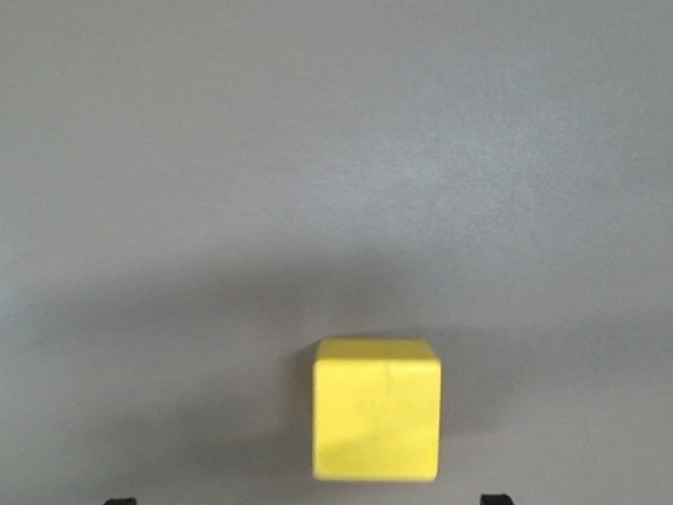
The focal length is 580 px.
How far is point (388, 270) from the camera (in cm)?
27.1
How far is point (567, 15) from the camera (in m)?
0.259
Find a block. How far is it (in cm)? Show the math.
Pixel: (376, 408)
Edge pixels: (376, 339), (376, 481)
Span in pixels = 481 − 339 = 142 px
Real span ≈ 6.1 cm
Depth = focal length × real span ÷ span in pixels = 580 × 6.1 ÷ 142 = 24.9 cm
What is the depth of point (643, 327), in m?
0.273
